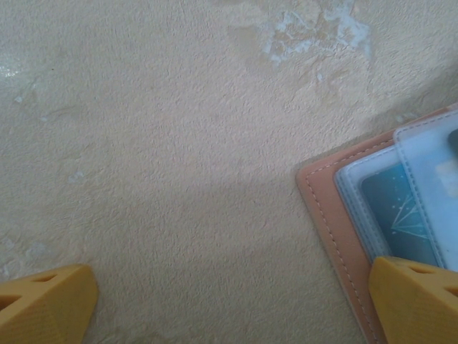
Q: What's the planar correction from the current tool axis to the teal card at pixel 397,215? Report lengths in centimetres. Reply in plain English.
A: Shift 5.6 cm right and 1.9 cm up.
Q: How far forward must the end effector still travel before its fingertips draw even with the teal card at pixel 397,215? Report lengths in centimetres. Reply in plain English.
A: Something like 0.7 cm.
